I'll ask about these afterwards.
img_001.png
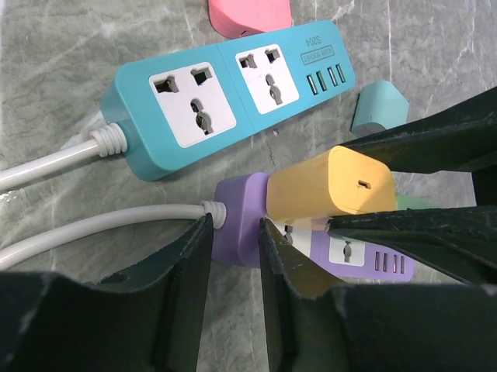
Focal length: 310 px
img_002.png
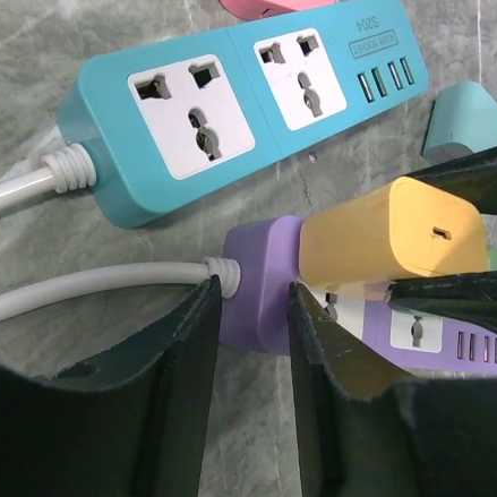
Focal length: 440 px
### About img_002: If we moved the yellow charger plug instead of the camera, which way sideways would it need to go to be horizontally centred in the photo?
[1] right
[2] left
[2] left

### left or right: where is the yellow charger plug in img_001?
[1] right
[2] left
[1] right

